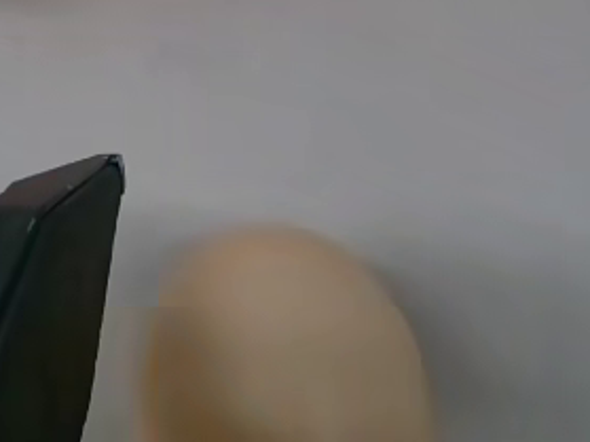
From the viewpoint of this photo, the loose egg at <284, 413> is 10cm away.
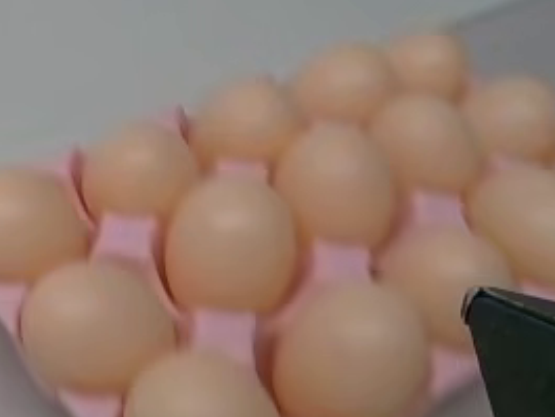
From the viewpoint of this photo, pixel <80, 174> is 26cm away.
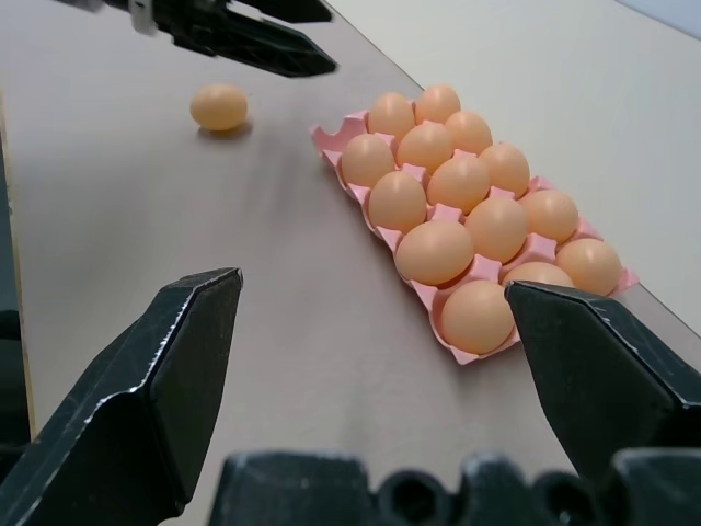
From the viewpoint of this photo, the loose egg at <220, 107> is 37cm away.
